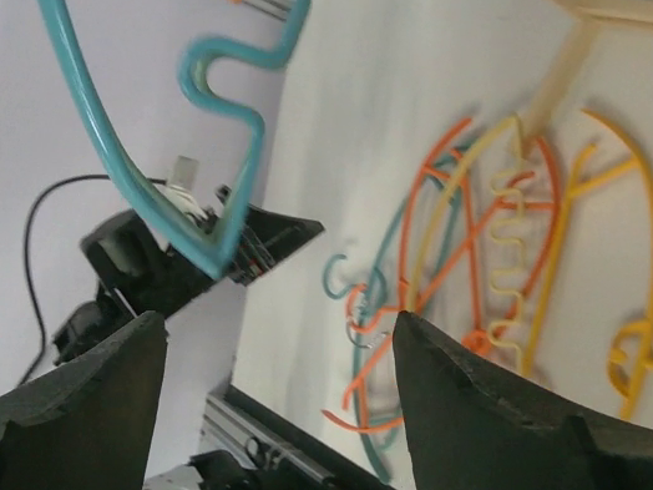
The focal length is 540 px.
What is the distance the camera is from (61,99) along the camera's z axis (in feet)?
2.656

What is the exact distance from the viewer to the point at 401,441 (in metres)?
0.599

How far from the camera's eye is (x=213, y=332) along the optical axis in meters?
0.989

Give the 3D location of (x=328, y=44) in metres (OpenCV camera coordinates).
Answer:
(0.001, -0.319, 0.865)

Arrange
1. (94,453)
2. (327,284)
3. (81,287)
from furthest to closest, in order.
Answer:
(81,287) → (327,284) → (94,453)

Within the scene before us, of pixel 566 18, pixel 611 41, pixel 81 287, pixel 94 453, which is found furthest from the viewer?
pixel 81 287

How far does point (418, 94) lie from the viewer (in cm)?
67.8

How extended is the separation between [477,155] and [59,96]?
0.631m

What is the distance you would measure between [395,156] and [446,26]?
0.163 m

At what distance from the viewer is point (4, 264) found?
778 millimetres

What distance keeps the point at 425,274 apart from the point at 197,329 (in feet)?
1.683

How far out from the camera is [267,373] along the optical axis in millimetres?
841

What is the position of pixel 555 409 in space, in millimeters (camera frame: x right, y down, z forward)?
(35, 25, 84)

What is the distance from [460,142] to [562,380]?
27.1 cm

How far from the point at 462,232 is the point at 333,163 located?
0.273 meters

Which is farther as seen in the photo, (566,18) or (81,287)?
(81,287)

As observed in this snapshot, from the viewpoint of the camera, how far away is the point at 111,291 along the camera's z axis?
0.520 metres

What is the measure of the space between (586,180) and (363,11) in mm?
461

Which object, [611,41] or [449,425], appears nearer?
[449,425]

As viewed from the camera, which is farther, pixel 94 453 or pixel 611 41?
pixel 611 41

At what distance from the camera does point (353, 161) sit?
75.8 cm

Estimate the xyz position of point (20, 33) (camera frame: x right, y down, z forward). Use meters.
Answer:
(-0.455, -0.315, 0.769)

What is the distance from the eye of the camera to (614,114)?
1.553 ft
